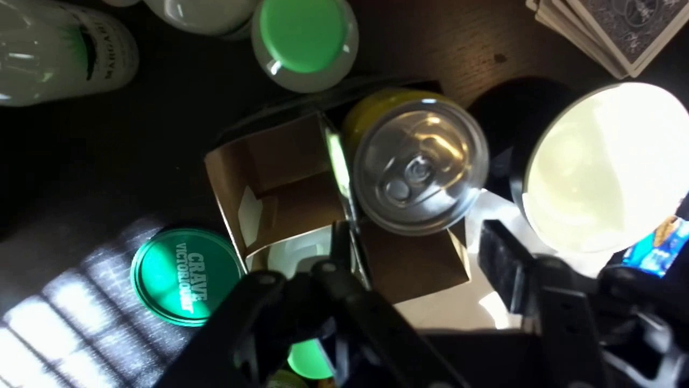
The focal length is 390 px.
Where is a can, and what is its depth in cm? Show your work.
Pixel: (415, 139)
Endpoints: (352, 171), (487, 148)
Apparent size = sqrt((487 - 352)^2 + (171 - 148)^2) = 137 px
True size ≈ 4.9 cm
Depth = focal length * true size / apparent size = 390 * 4.9 / 137 = 13.9 cm
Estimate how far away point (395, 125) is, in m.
0.136
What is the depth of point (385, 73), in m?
0.275
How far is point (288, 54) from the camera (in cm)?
11.3
